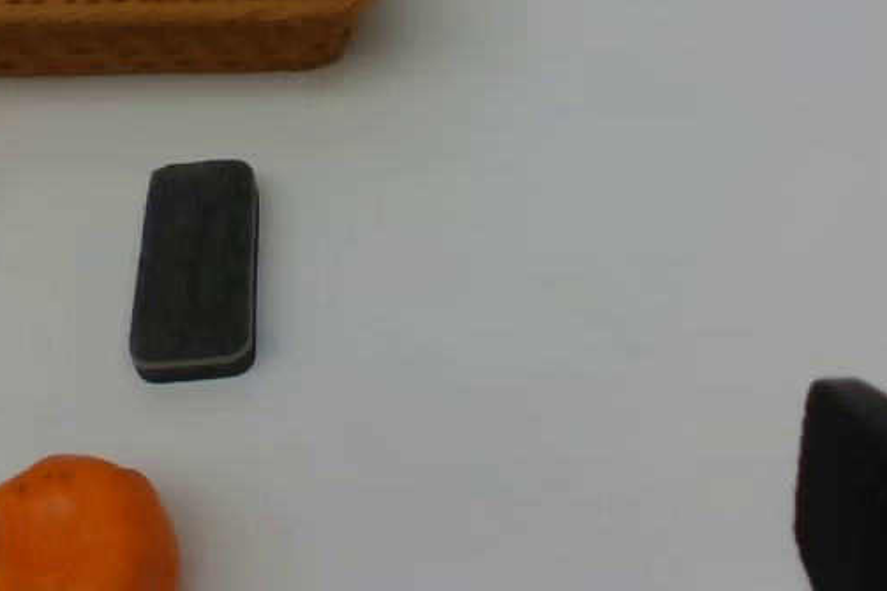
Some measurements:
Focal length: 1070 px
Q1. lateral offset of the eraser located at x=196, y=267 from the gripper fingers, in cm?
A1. left 6.3 cm

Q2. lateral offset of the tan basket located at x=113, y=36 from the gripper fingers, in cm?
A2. left 11.0 cm

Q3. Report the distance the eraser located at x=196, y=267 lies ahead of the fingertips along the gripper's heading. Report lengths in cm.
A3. 30.3 cm

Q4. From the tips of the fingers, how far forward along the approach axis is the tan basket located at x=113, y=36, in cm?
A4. 40.7 cm

